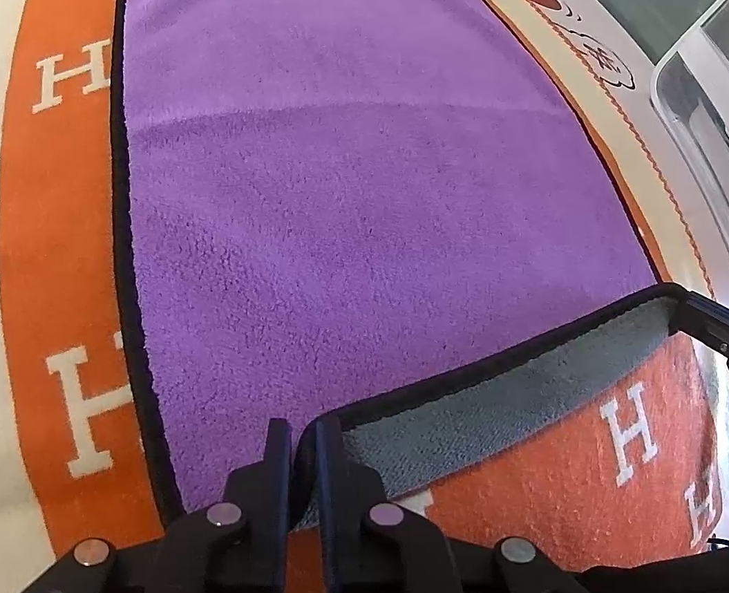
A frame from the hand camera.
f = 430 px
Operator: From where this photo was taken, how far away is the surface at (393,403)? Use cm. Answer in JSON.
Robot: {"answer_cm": 13.2}
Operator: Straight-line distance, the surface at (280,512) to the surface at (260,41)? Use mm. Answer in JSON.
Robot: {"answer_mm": 221}
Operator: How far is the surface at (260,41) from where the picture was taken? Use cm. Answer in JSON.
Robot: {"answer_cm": 19.6}
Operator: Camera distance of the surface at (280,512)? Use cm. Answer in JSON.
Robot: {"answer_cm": 7.2}
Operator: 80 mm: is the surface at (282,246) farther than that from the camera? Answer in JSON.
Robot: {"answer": true}
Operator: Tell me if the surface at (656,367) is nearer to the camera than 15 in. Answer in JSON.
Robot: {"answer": true}
